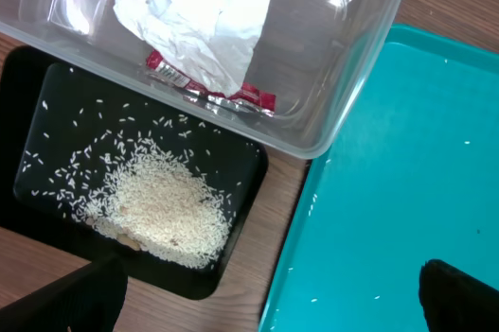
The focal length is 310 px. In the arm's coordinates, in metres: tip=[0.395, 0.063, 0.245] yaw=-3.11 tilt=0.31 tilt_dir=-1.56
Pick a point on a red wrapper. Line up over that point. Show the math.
Red wrapper: at (251, 100)
Going straight down, the gripper lands at: (272, 161)
Error right in the image ≈ -0.019 m
Error up in the image ≈ 0.063 m
Image right, in the arm's axes = (cos(yaw), sin(yaw)) = (cos(-3.11), sin(-3.11)) = (-1.000, -0.032)
Image up, in the arm's axes = (-sin(yaw), cos(yaw)) = (0.032, -1.000)
Move = error right * image right + error up * image up = -0.019 * (-1.000, -0.032) + 0.063 * (0.032, -1.000) = (0.021, -0.062) m
Target = tip + move = (0.395, 0.063) + (0.021, -0.062) = (0.416, 0.001) m
Length of the move = sqrt(0.021^2 + (-0.062)^2) = 0.065 m
Lined up before the move (within 0.02 m)? 0.065 >= 0.02, so no
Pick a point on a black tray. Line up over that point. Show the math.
Black tray: at (24, 213)
Going straight down, the gripper lands at: (272, 161)
Error right in the image ≈ -0.281 m
Error up in the image ≈ -0.062 m
Image right, in the arm's axes = (cos(yaw), sin(yaw)) = (cos(-3.11), sin(-3.11)) = (-1.000, -0.032)
Image up, in the arm's axes = (-sin(yaw), cos(yaw)) = (0.032, -1.000)
Move = error right * image right + error up * image up = -0.281 * (-1.000, -0.032) + (-0.062) * (0.032, -1.000) = (0.279, 0.071) m
Target = tip + move = (0.395, 0.063) + (0.279, 0.071) = (0.674, 0.134) m
Length of the move = sqrt(0.279^2 + 0.071^2) = 0.288 m
Lined up before the move (within 0.02 m)? 0.288 >= 0.02, so no
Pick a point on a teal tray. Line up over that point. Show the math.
Teal tray: at (438, 179)
Going straight down, the gripper lands at: (272, 161)
Error right in the image ≈ 0.186 m
Error up in the image ≈ -0.018 m
Image right, in the arm's axes = (cos(yaw), sin(yaw)) = (cos(-3.11), sin(-3.11)) = (-1.000, -0.032)
Image up, in the arm's axes = (-sin(yaw), cos(yaw)) = (0.032, -1.000)
Move = error right * image right + error up * image up = 0.186 * (-1.000, -0.032) + (-0.018) * (0.032, -1.000) = (-0.187, 0.012) m
Target = tip + move = (0.395, 0.063) + (-0.187, 0.012) = (0.208, 0.075) m
Length of the move = sqrt((-0.187)^2 + 0.012^2) = 0.187 m
Lined up before the move (within 0.02 m)? 0.187 >= 0.02, so no
